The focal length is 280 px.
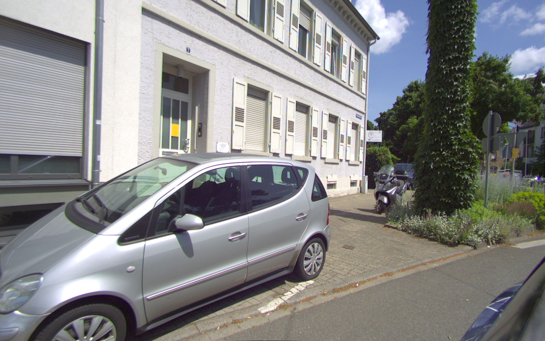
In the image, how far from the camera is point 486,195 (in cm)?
829

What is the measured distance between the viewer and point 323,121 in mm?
11667

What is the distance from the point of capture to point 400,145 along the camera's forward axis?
47.3 m

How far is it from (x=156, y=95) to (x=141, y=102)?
37 cm

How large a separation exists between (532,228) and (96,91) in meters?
9.87

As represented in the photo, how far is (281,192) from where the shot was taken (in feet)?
12.9

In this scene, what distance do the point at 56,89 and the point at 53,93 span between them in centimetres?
9

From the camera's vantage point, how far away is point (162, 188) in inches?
97.3

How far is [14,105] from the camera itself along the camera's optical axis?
14.4ft

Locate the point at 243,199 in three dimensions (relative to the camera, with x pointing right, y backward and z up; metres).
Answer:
(-0.41, -4.55, -0.51)

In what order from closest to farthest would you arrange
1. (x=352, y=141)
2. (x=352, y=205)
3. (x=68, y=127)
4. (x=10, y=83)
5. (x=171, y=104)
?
(x=10, y=83) < (x=68, y=127) < (x=171, y=104) < (x=352, y=205) < (x=352, y=141)

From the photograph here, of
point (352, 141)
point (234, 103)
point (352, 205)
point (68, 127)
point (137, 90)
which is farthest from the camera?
point (352, 141)

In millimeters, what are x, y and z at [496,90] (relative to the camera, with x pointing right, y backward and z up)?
(18698, -23196, 6087)

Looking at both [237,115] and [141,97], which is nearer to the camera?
[141,97]

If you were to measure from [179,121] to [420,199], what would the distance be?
6.29 m

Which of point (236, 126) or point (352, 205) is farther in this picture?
point (352, 205)

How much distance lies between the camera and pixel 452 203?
6.53 metres

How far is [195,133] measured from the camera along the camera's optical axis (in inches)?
289

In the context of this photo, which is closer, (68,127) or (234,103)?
(68,127)

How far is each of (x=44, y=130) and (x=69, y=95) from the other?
2.26ft

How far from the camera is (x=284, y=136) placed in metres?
9.62

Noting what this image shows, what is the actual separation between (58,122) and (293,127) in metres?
6.83

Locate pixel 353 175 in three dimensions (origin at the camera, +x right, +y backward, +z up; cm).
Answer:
(434, -1440, -40)
